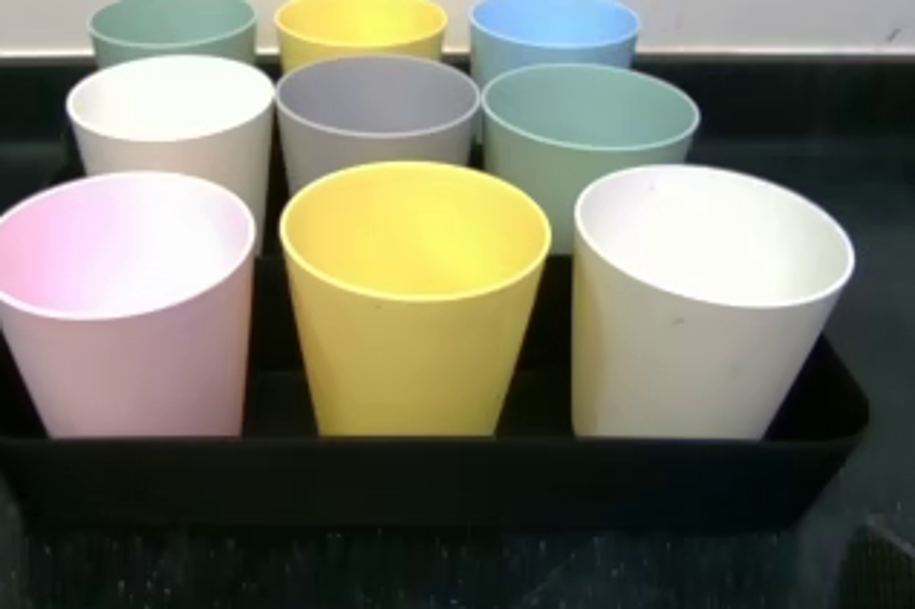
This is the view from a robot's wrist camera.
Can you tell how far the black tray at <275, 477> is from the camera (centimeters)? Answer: 26.4
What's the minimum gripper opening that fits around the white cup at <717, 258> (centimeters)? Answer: 6.5
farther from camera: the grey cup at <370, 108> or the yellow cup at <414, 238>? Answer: grey cup
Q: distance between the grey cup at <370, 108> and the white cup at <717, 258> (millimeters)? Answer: 144
